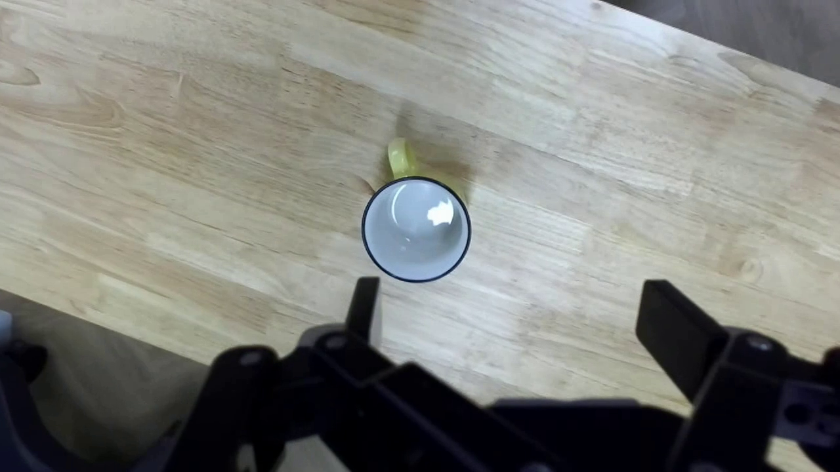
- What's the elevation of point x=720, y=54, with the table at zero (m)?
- 0.000 m.
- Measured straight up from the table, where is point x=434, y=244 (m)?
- 0.017 m.
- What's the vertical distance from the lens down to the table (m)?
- 0.483 m.
